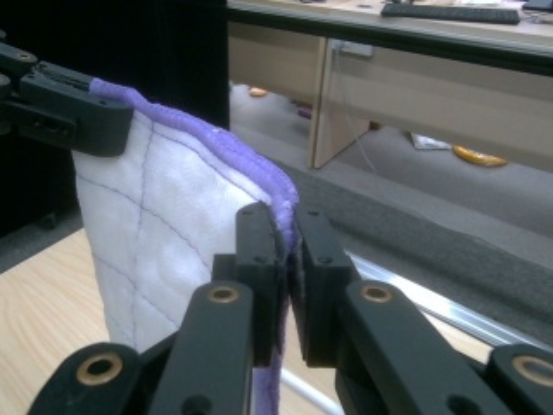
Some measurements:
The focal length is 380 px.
Operator: What's the length of the vector from pixel x=476, y=248 to the cloth near x=151, y=225? Tell me briefly.
Robot: roughly 1.57 metres
Operator: What's the length of the vector from pixel x=403, y=89 to pixel x=533, y=215? Tell me briefly.
Robot: roughly 0.79 metres
Operator: What's the length of the vector from pixel x=298, y=25 to pixel x=163, y=217? Tell me briefly.
Robot: roughly 1.14 metres
Operator: What's the length of the vector from pixel x=87, y=153 to pixel x=282, y=108? Tell me briefly.
Robot: roughly 2.40 metres
Operator: Looking at this photo, is pixel x=403, y=89 or the cloth near x=151, y=225 farther from where the picture was taken? Tell me briefly.
Robot: That would be pixel x=403, y=89.
Operator: Tell me the distance from the viewpoint to pixel x=282, y=108. Tell me briefly.
Robot: I'd say 2.45 metres.
Operator: Tell me if pixel x=298, y=25 is nearer to the camera than 2.7 metres.
Robot: Yes.
